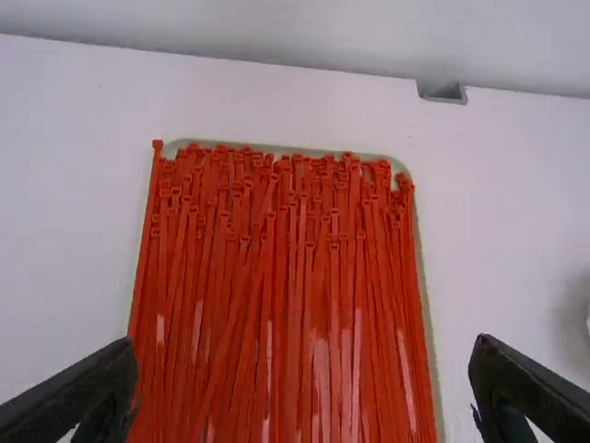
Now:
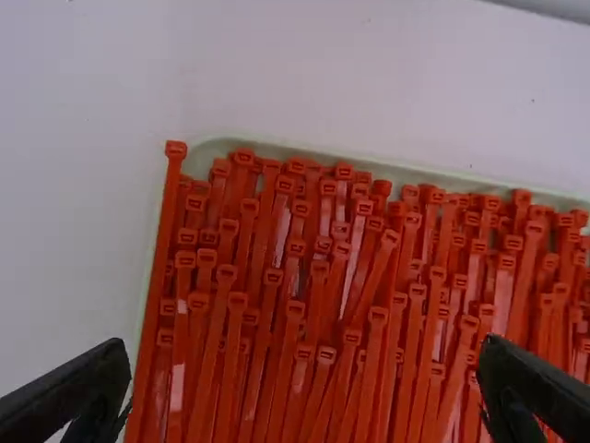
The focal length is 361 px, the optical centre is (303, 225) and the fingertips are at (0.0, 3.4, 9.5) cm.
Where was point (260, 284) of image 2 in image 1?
[205, 205]
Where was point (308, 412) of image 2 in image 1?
[237, 267]
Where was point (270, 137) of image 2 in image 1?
[209, 134]
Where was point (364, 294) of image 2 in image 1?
[263, 208]
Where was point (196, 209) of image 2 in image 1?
[169, 170]
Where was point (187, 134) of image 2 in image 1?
[164, 136]
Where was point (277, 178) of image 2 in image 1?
[211, 154]
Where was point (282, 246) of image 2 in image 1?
[216, 186]
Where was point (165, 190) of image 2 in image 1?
[153, 164]
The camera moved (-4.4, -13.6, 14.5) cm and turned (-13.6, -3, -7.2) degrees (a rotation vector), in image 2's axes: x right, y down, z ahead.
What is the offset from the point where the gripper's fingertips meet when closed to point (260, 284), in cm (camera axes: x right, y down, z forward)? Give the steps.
Same point in image 1: (205, 205)
Lens distortion: small
With the camera's turn undone = (205, 205) rotated by (13.6, 3, 7.2) degrees = (230, 106)
Parallax in y = 106 - 284 = -178 px
Pixels from centre = 106 - 225 = -119 px
Depth = (focal length * move down - pixels from centre * move ahead) / parallax = (361 * (-13.6) - (-119) * 14.5) / (-178) = (-4909.6 - (-1725.5)) / (-178) = -3184.1 / (-178) = 17.9 cm
Right of the camera = (x - centre x) * depth / focal length = (260 - 303) * 17.9 / 361 = -2.1 cm
Down from the camera = (y - centre y) * depth / focal length = (284 - 225) * 17.9 / 361 = 2.9 cm
Offset = (right, down, depth) - fingertips = (-2.1, 2.9, 17.9) - (0.0, 3.4, 9.5) = (-2.1, -0.5, 8.4) cm
If I closed now, would that point be between the fingertips? no
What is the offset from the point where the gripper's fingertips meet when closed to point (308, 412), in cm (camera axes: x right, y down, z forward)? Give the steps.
Same point in image 1: (237, 267)
Lens distortion: small
With the camera's turn undone = (237, 267) rotated by (13.6, 3, 7.2) degrees = (257, 174)
Parallax in y = 174 - 412 = -238 px
Pixels from centre = 174 - 225 = -51 px
Depth = (focal length * move down - pixels from centre * move ahead) / parallax = (361 * (-13.6) - (-51) * 14.5) / (-238) = (-4909.6 - (-739.5)) / (-238) = -4170.1 / (-238) = 17.5 cm
Right of the camera = (x - centre x) * depth / focal length = (308 - 303) * 17.5 / 361 = 0.2 cm
Down from the camera = (y - centre y) * depth / focal length = (412 - 225) * 17.5 / 361 = 9.1 cm
Offset = (right, down, depth) - fingertips = (0.2, 9.1, 17.5) - (0.0, 3.4, 9.5) = (0.2, 5.7, 8.0) cm
If I closed now, would that point be between the fingertips? no
